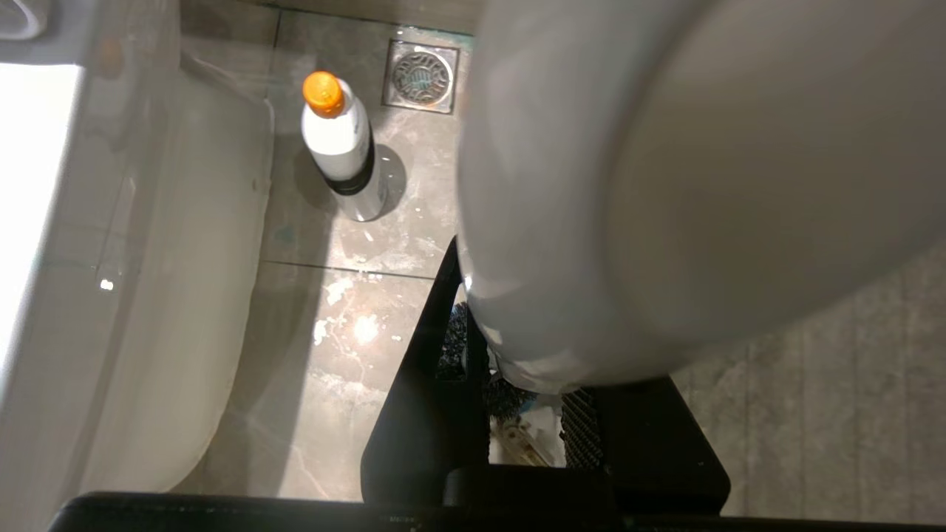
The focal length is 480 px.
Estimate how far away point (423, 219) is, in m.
0.653
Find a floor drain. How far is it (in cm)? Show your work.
Location: (422, 73)
Opposite edges: (385, 72), (455, 81)
Size in the image = sqrt((455 - 385)^2 + (81 - 72)^2) = 71 px
Actual size ≈ 9.9 cm
Distance from the camera = focal length * actual size / size in the image = 480 * 9.9 / 71 = 66.9 cm
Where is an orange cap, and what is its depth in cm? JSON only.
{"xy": [322, 93], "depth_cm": 38.3}
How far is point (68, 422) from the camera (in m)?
0.257
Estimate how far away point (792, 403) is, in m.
0.657
